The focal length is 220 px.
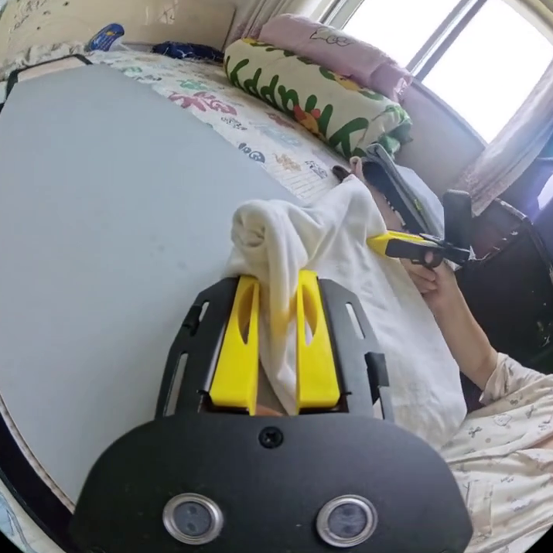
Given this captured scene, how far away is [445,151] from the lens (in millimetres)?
1327

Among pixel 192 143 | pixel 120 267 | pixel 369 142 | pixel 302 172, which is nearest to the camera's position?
pixel 120 267

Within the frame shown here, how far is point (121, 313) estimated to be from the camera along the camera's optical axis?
229mm

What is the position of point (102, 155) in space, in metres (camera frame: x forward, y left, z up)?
(0.338, 0.382, 0.261)

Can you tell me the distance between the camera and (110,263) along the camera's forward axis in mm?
253

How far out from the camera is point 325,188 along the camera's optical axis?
0.716 metres

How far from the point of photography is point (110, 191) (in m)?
0.309

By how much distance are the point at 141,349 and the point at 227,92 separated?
1.445 metres

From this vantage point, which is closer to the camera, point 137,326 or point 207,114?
point 137,326

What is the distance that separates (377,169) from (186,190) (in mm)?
735

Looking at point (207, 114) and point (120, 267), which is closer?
point (120, 267)

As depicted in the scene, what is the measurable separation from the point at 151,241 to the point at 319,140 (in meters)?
1.187

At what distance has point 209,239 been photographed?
35.5 centimetres

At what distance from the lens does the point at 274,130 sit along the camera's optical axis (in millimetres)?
868

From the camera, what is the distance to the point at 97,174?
31.1 centimetres

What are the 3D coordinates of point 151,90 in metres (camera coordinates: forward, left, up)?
(0.627, 0.541, 0.790)

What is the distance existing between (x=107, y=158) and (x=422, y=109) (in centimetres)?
223.6

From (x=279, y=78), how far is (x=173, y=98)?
786 mm

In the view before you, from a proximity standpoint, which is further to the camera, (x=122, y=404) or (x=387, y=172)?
(x=387, y=172)

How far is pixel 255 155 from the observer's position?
0.618 meters

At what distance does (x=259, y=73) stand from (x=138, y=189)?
1411 mm

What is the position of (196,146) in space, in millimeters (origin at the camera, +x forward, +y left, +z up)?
(499, 214, 346)

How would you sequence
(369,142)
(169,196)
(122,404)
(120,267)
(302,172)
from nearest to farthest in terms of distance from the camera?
(122,404)
(120,267)
(169,196)
(302,172)
(369,142)
